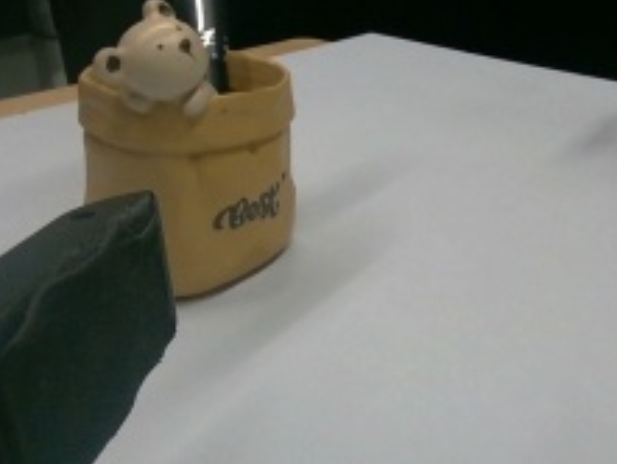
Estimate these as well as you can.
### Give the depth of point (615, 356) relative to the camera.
approximately 20.8 centimetres

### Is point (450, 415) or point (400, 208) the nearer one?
point (450, 415)

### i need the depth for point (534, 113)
approximately 46.9 centimetres

